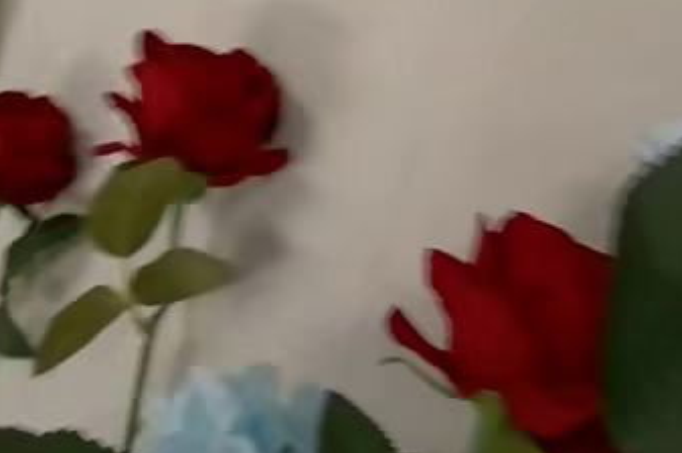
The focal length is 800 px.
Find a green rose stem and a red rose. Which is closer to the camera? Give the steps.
Green rose stem: pixel (478, 447), depth: about 28.9 cm
Red rose: pixel (533, 318), depth: about 22.9 cm
Compare the depths: 22.9 < 28.9
Closer: red rose
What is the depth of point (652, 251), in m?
0.20
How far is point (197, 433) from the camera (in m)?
0.28
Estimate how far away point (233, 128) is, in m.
0.37
